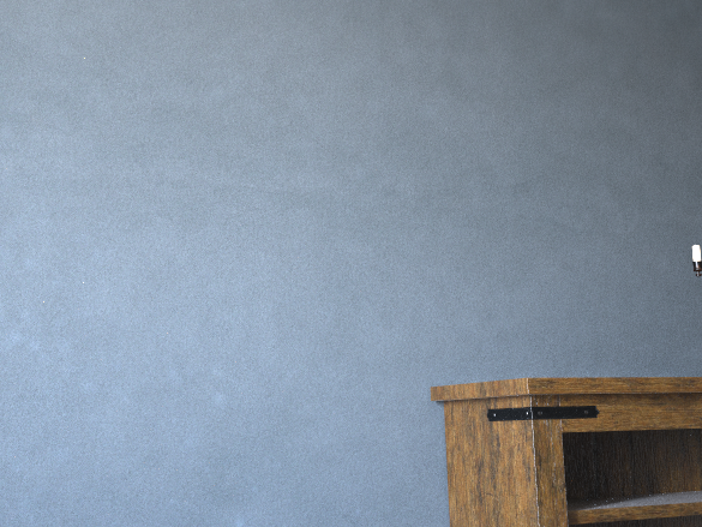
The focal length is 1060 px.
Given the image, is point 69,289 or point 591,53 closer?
point 69,289

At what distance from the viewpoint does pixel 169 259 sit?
271cm

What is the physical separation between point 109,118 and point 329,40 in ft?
2.30

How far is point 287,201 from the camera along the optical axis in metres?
2.89

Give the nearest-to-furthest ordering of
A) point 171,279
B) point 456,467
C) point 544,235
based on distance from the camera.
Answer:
point 171,279, point 456,467, point 544,235

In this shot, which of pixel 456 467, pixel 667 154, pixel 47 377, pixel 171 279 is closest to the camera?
pixel 47 377

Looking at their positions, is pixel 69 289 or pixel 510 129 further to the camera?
pixel 510 129

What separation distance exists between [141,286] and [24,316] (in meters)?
0.30

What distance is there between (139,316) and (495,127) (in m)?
1.26

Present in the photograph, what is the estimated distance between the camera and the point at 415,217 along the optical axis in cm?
307

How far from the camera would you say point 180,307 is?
8.89ft

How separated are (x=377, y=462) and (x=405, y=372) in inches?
10.3

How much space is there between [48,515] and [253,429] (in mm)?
554

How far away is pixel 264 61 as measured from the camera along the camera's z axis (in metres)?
2.93

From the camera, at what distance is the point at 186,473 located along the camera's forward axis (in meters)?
2.65

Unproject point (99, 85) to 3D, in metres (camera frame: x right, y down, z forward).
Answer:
(-0.65, -0.46, 2.70)

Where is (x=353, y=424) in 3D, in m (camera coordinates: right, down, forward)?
(0.01, 0.43, 2.88)

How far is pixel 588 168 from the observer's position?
339 centimetres

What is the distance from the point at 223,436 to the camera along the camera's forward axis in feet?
8.89

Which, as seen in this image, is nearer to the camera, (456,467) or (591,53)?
(456,467)

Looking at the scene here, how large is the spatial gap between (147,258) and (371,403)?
732mm

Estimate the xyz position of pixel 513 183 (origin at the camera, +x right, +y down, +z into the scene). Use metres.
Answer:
(0.49, -0.24, 3.25)

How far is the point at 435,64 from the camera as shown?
10.5 feet
